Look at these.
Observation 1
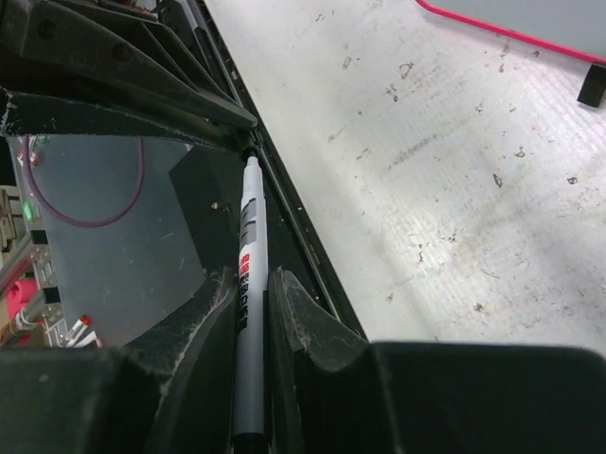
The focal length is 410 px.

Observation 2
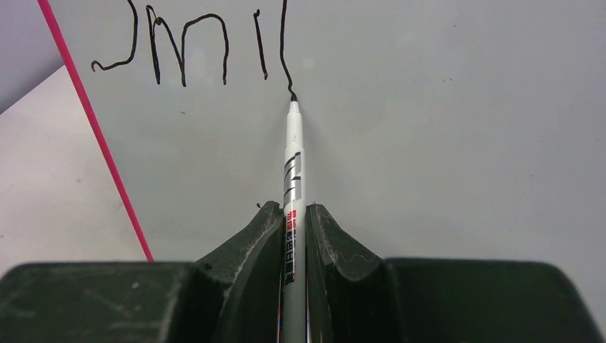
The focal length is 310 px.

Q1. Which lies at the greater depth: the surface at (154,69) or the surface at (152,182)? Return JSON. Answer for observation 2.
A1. {"answer": "surface at (152,182)"}

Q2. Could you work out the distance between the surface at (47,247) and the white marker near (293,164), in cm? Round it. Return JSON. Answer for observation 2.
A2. {"answer_cm": 35}

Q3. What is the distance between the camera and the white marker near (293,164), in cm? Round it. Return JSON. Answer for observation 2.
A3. {"answer_cm": 15}

